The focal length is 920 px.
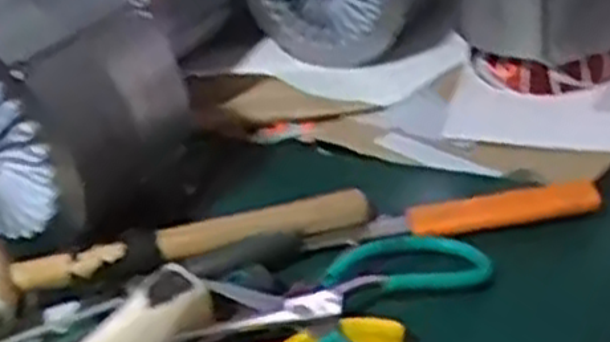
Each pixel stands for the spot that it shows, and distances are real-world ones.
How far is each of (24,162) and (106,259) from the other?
72 millimetres

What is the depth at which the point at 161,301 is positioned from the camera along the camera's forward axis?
18.60 inches

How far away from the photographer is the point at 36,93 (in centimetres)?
50.8

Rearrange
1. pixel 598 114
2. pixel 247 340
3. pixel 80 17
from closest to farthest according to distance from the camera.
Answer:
1. pixel 247 340
2. pixel 80 17
3. pixel 598 114

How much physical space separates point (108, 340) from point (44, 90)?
14.4 cm

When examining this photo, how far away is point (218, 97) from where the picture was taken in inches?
28.86

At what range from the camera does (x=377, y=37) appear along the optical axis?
31.24 inches

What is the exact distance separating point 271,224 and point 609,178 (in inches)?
10.04

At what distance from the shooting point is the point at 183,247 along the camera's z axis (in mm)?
555

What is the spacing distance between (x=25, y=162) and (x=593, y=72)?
0.45m

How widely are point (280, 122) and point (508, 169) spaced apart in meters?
0.18

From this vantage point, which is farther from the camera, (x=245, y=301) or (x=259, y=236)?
(x=259, y=236)

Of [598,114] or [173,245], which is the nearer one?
[173,245]

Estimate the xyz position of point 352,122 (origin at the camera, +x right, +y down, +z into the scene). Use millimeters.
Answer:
(38, -39, 733)

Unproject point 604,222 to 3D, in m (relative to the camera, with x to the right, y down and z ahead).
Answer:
(0.188, 0.032, 0.568)

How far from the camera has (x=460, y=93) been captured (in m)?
0.75

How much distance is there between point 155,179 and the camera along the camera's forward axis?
63.4 cm

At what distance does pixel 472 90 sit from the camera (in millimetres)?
748

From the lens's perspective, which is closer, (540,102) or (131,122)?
(131,122)

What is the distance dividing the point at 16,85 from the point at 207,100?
23.3 cm

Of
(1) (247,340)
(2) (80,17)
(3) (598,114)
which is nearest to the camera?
(1) (247,340)

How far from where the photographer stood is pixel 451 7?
0.76m

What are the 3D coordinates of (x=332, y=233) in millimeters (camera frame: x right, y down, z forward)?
(17, 39, 576)
